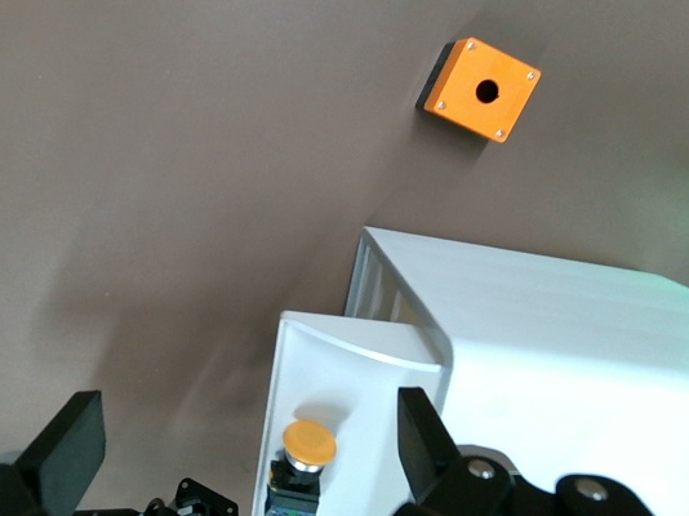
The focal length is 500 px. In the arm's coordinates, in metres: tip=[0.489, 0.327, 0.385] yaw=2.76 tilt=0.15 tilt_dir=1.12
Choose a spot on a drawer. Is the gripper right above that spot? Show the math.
Drawer: pixel (301, 355)
Spot straight below the gripper: (272, 177)
Error right in the image ≈ 0.022 m
Error up in the image ≈ -0.073 m
Image right, in the arm's axes = (cos(yaw), sin(yaw)) = (cos(2.76), sin(2.76)) = (-0.928, 0.372)
Image up, in the arm's axes = (-sin(yaw), cos(yaw)) = (-0.372, -0.928)
Move = error right × image right + error up × image up = 0.022 × (-0.928, 0.372) + (-0.073) × (-0.372, -0.928) = (0.007, 0.076) m
Target = tip + move = (0.489, 0.327) + (0.007, 0.076) = (0.496, 0.403) m
Length of the move = √(0.007² + 0.076²) = 0.076 m
Lined up (within 0.02 m)? 0.076 ≥ 0.02, so no
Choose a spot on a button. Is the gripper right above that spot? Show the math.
Button: pixel (306, 446)
Spot straight below the gripper: (272, 177)
Error right in the image ≈ 0.024 m
Error up in the image ≈ -0.128 m
Image right, in the arm's axes = (cos(yaw), sin(yaw)) = (cos(2.76), sin(2.76)) = (-0.928, 0.372)
Image up, in the arm's axes = (-sin(yaw), cos(yaw)) = (-0.372, -0.928)
Move = error right × image right + error up × image up = 0.024 × (-0.928, 0.372) + (-0.128) × (-0.372, -0.928) = (0.025, 0.128) m
Target = tip + move = (0.489, 0.327) + (0.025, 0.128) = (0.514, 0.455) m
Length of the move = √(0.025² + 0.128²) = 0.130 m
Lined up (within 0.02 m)? 0.130 ≥ 0.02, so no
